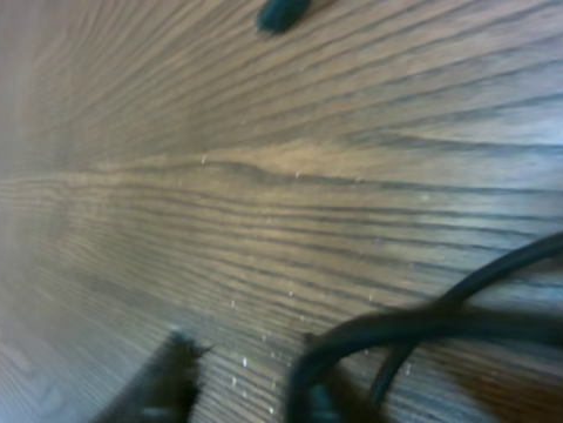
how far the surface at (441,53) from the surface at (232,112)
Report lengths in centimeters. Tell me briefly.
~8.5 centimetres

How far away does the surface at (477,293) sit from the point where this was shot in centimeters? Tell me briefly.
The depth is 9.9 centimetres.

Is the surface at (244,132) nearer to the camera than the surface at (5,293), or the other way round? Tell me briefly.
Looks like the surface at (244,132).

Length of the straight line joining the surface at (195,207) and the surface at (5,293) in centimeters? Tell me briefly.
approx 32.4 centimetres

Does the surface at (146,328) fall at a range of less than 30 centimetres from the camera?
Yep.

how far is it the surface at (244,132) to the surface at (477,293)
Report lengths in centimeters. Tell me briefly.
About 10.2 centimetres.

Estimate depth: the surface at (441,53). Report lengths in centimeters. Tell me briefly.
Somewhere near 10.9 centimetres.

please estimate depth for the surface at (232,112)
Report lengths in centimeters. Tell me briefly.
It's about 16.4 centimetres away.

